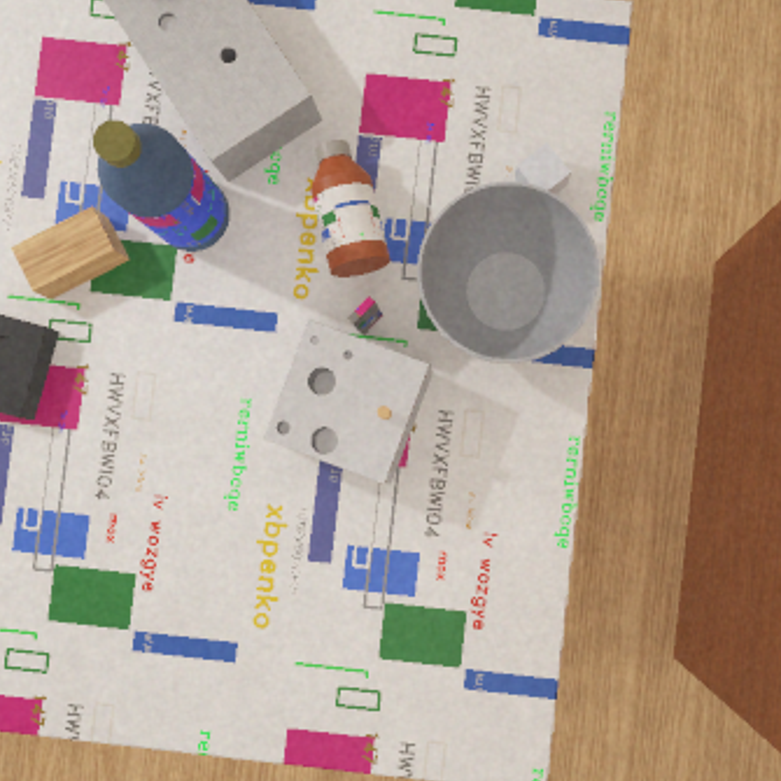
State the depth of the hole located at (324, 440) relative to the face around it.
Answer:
About 0.021 m.
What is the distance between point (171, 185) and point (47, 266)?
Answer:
About 0.171 m.
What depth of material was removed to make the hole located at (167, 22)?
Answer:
About 0.005 m.
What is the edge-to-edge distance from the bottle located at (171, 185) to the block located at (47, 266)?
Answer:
About 0.034 m.
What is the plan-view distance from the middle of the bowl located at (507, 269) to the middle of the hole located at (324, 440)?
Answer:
About 0.205 m.
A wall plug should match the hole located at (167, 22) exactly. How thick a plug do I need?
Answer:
About 0.016 m.
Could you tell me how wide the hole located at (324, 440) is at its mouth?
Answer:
About 0.023 m.
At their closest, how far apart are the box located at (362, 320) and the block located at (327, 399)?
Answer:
About 0.009 m.
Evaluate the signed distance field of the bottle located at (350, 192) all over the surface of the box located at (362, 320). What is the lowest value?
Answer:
About 0.034 m.
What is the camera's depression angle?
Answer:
About 82 deg.
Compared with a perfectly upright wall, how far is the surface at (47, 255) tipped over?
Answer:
About 90 deg.
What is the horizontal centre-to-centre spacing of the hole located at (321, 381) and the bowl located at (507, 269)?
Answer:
About 0.178 m.
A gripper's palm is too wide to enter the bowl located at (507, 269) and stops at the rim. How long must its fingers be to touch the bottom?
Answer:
About 0.074 m.
